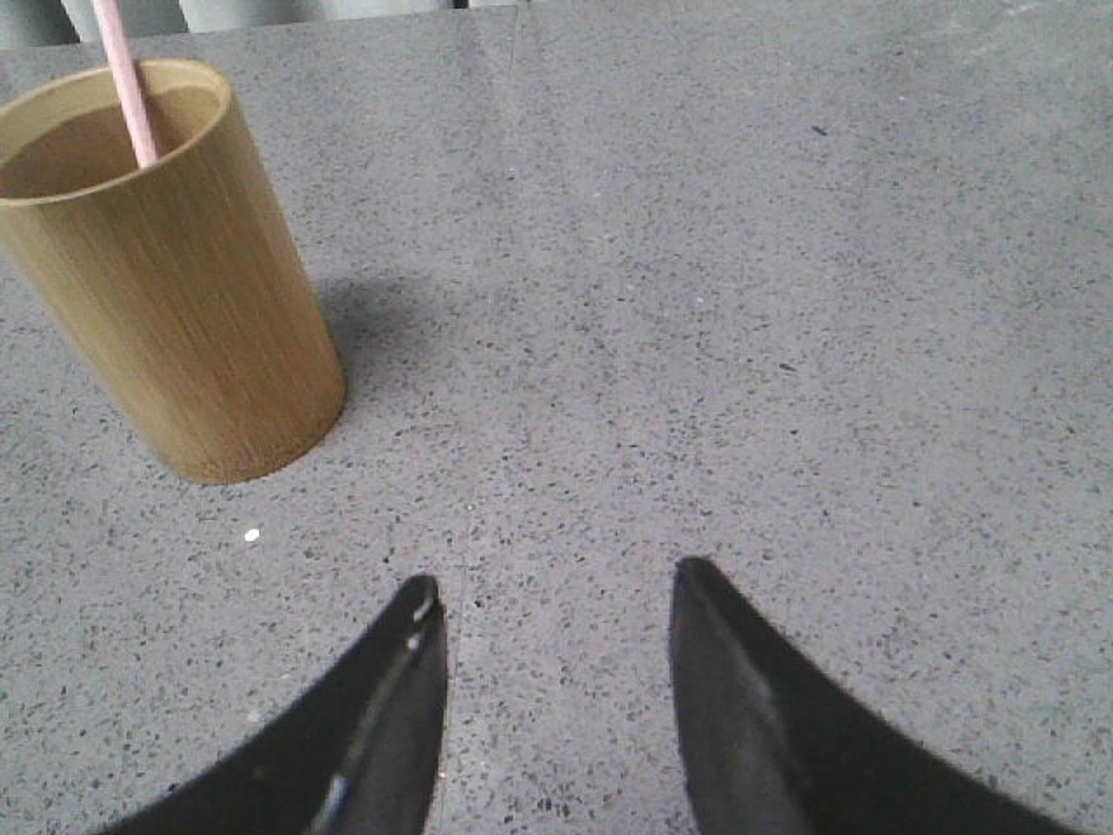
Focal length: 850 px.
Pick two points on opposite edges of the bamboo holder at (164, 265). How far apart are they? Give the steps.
Actual span ~ 14.5 cm
Opposite edges: (80, 75), (241, 479)
Span in pixels = sqrt((241 - 80)**2 + (479 - 75)**2) = 435 px
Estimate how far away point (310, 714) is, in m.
0.08
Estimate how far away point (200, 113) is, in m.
0.28
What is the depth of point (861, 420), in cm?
31.5
